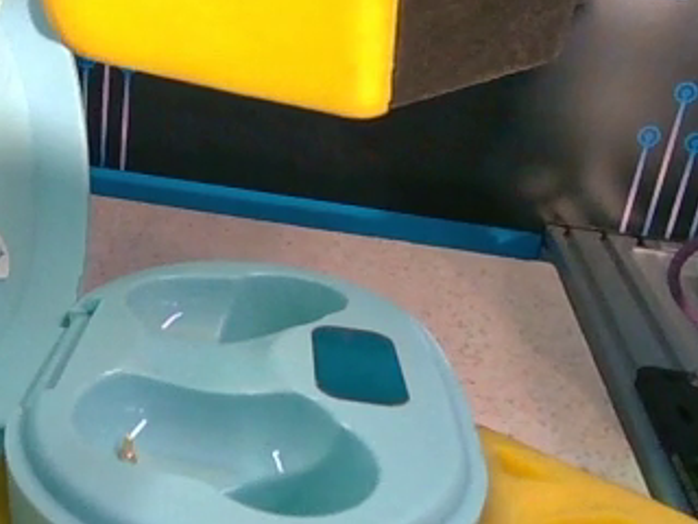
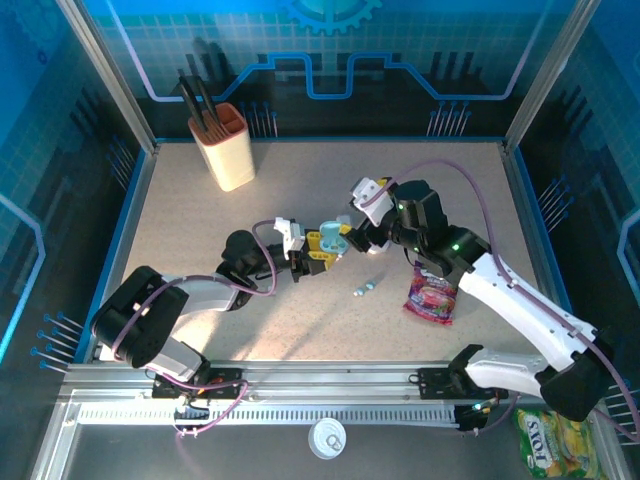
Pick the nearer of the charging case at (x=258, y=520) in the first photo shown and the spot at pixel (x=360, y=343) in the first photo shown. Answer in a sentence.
Of the charging case at (x=258, y=520) in the first photo shown and the spot at pixel (x=360, y=343) in the first photo shown, the lower depth value goes to the charging case at (x=258, y=520) in the first photo shown.

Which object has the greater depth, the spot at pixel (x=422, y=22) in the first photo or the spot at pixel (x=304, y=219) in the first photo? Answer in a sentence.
Seen from the camera, of the spot at pixel (x=422, y=22) in the first photo and the spot at pixel (x=304, y=219) in the first photo the further one is the spot at pixel (x=304, y=219) in the first photo.

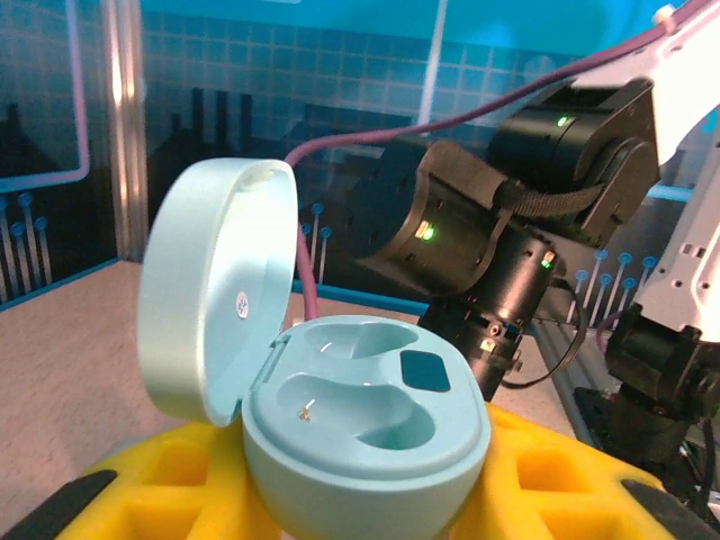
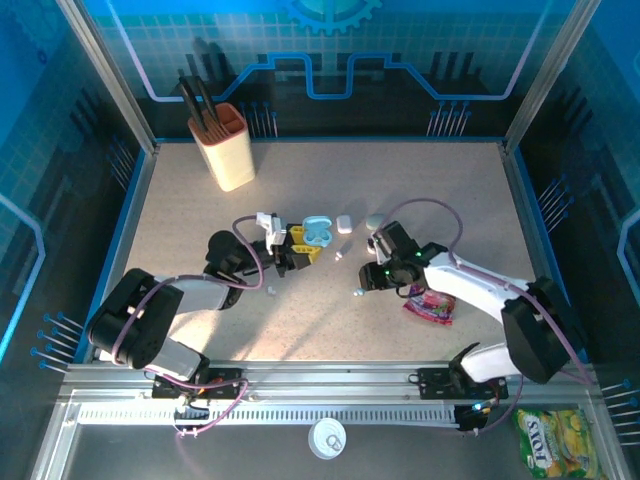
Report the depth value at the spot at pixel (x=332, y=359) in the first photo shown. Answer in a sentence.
Looking through the camera, the spot at pixel (x=332, y=359) in the first photo shown is about 7.8 cm away.

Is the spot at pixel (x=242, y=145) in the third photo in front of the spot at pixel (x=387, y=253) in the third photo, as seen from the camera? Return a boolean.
False

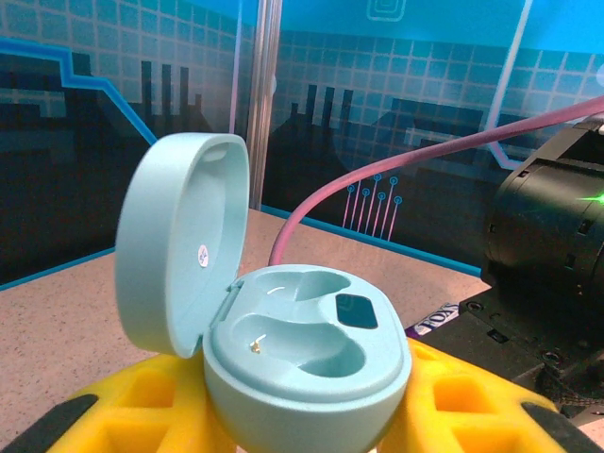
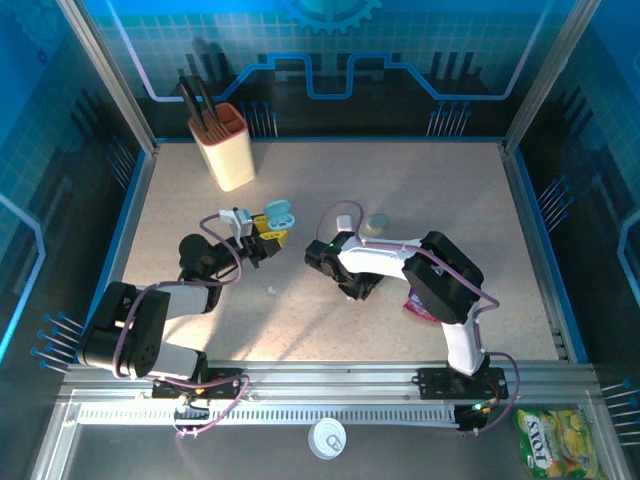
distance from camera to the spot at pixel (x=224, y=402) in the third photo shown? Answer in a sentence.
The z-distance from the camera to the spot at pixel (x=224, y=402) in the third photo shown is 6.5 cm.

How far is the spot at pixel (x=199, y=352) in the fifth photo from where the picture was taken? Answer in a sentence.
From the lens, the spot at pixel (x=199, y=352) in the fifth photo is about 7.3 cm away.

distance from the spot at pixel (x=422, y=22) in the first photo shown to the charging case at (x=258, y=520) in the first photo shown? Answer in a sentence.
The actual distance between the spot at pixel (x=422, y=22) in the first photo shown and the charging case at (x=258, y=520) in the first photo shown is close to 5.4 cm.

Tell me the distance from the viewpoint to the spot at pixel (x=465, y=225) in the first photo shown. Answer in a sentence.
The depth of the spot at pixel (x=465, y=225) in the first photo shown is 74.2 cm.

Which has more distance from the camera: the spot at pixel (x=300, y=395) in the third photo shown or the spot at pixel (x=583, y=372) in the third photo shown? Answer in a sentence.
Measured from the camera, the farther of the spot at pixel (x=583, y=372) in the third photo shown and the spot at pixel (x=300, y=395) in the third photo shown is the spot at pixel (x=583, y=372) in the third photo shown.

